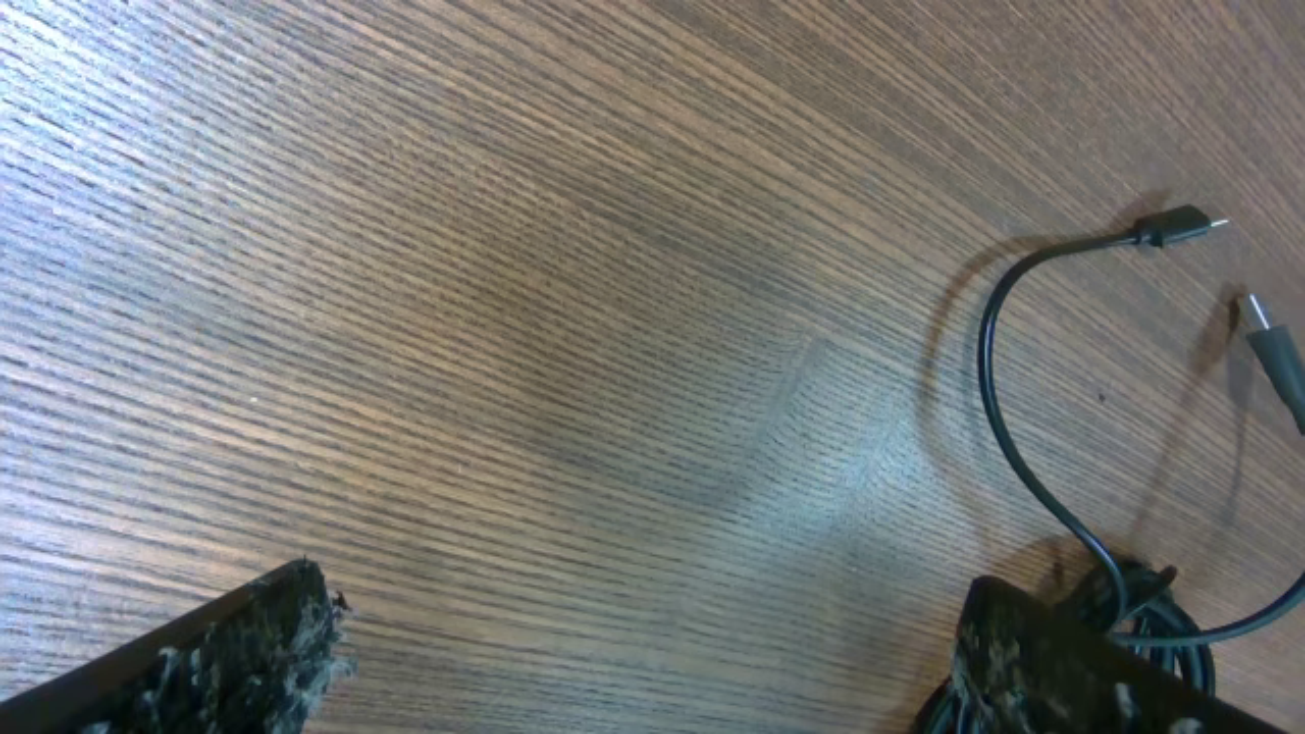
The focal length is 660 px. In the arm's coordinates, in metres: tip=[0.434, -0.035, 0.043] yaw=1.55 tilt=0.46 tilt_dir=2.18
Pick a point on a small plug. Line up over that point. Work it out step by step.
Small plug: at (1175, 225)
Where the gripper would land: (556, 476)
Offset right in the image ≈ 0.191 m
Offset up in the image ≈ 0.059 m
Image right, in the arm's axes = (cos(yaw), sin(yaw)) = (cos(1.55), sin(1.55)) = (0.021, 1.000)
Image up, in the arm's axes = (-sin(yaw), cos(yaw)) = (-1.000, 0.021)
Move = offset right × image right + offset up × image up = 0.191 × (0.021, 1.000) + 0.059 × (-1.000, 0.021) = (-0.055, 0.192) m
Goal = tip + move = (0.434, -0.035) + (-0.055, 0.192) = (0.379, 0.157) m
Distance to move = √((-0.055)² + 0.192²) = 0.200 m
Lined up already (within 0.02 m)? 0.200 ≥ 0.02, so no
